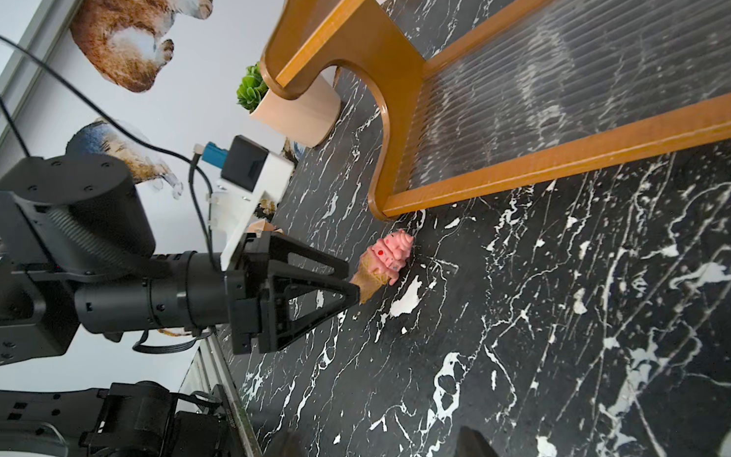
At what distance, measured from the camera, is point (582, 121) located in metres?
0.229

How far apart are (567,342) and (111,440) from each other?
440 millimetres

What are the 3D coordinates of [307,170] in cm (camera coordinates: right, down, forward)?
(-10.5, -9.7, 63.0)

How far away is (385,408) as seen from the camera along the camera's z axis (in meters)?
0.256

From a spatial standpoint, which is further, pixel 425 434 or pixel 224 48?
pixel 224 48

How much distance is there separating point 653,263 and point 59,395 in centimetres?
54.2

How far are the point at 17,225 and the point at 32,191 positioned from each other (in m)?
0.020

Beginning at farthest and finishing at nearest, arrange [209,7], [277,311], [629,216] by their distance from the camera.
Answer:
[209,7] > [277,311] > [629,216]

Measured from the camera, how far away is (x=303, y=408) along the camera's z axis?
33.7 centimetres

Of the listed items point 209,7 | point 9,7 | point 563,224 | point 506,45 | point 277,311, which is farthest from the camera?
point 209,7

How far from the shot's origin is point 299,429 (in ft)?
1.080

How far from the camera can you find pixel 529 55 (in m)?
0.295

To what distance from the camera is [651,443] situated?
0.133 m

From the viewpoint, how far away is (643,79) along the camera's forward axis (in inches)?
8.19

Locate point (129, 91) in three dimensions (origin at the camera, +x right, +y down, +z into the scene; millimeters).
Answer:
(-407, -219, 615)

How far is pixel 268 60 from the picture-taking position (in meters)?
0.278

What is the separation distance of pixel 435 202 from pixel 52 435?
43.1 centimetres

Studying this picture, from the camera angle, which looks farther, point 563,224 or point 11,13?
point 11,13

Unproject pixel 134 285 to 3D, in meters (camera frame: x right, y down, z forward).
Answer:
(-0.156, 0.037, 0.230)

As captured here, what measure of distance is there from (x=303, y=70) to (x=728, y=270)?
284mm

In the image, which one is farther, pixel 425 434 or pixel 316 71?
pixel 316 71

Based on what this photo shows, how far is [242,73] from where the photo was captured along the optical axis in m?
0.705

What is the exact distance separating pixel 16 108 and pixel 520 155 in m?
0.710
